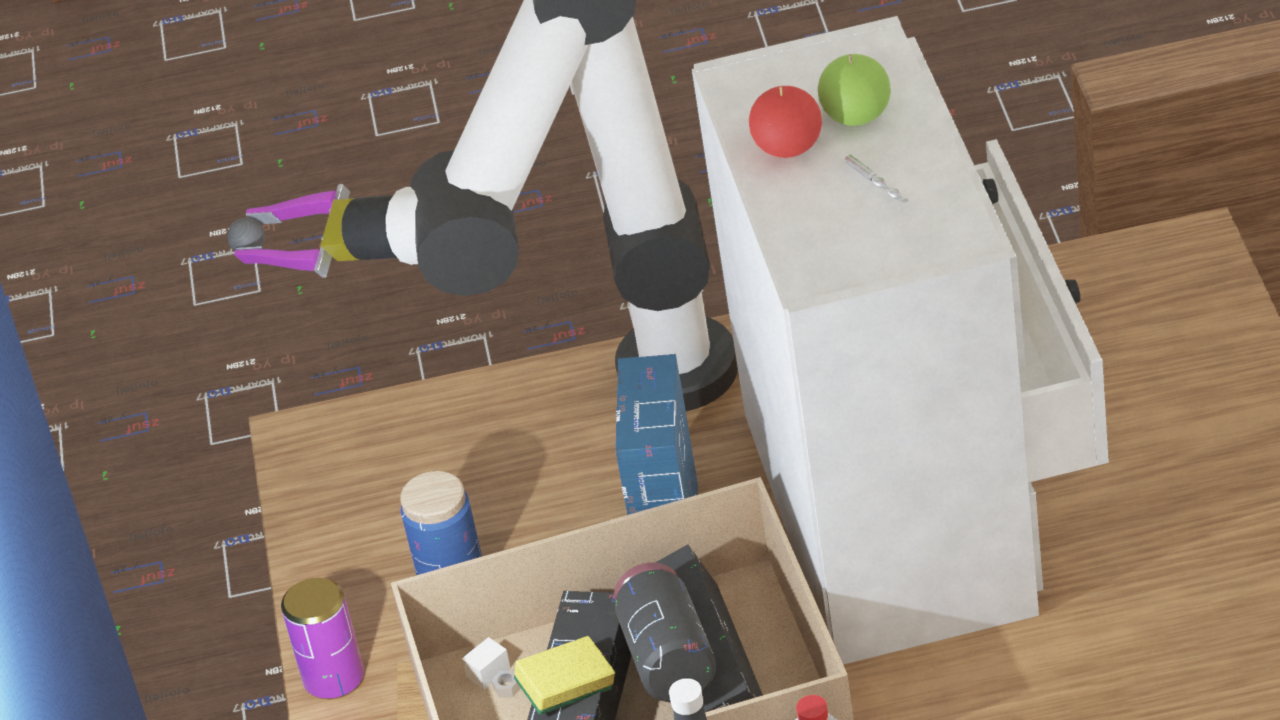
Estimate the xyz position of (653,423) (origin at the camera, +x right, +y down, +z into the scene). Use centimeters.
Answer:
(1.4, 6.6, 367.4)

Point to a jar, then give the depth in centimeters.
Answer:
(662,629), 349.1 centimeters

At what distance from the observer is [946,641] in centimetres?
366.2

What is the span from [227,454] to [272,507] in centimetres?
147.6

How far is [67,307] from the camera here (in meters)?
5.71

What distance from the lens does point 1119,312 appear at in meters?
4.00

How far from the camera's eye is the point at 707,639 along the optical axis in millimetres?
3581

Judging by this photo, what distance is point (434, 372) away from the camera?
17.978ft

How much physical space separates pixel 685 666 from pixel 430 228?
51.7 centimetres

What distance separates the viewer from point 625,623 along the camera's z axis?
11.637ft

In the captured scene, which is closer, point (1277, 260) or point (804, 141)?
point (804, 141)

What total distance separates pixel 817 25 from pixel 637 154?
7.533ft

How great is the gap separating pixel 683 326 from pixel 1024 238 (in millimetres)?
441

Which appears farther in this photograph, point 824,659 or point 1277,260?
point 1277,260

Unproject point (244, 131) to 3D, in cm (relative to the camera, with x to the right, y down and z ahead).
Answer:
(-66.8, -38.6, 599.6)

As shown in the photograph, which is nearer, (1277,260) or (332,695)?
(332,695)

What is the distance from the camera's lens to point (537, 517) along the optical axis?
3.88 m

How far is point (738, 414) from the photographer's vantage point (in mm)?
3956
